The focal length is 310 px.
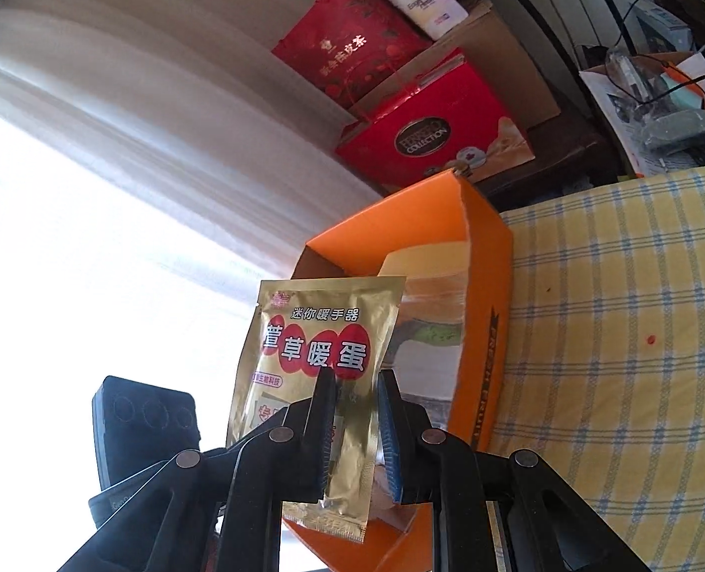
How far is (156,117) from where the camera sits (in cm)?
34.3

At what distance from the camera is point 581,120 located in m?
0.41

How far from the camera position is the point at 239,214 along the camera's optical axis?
1.269 ft

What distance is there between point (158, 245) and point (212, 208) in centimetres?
9.9

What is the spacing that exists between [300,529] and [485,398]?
0.17 metres

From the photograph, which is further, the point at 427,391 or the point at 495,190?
the point at 495,190

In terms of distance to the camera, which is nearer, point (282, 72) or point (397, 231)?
point (397, 231)

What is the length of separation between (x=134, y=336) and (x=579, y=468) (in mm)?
544

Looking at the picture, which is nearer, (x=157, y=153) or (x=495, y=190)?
(x=157, y=153)

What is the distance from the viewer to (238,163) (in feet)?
1.39

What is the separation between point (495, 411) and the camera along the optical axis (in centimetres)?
20.2

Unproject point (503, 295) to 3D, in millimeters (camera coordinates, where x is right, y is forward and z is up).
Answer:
(117, 216, -7)

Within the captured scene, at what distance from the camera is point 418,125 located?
48.8 centimetres

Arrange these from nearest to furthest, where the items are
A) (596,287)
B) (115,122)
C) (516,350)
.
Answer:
(596,287), (516,350), (115,122)

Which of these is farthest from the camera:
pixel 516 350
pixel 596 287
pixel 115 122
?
pixel 115 122

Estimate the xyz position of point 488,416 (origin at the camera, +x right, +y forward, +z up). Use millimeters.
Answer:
(95, 186, -91)

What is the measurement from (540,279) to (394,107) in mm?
402

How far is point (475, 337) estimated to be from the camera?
0.17 metres

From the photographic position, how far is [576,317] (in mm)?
184

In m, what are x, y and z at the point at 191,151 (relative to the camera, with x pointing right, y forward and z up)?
(-0.242, 0.384, 0.206)

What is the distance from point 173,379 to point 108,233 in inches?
10.01

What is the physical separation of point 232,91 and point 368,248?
1.107ft

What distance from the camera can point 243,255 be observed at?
39.1 cm
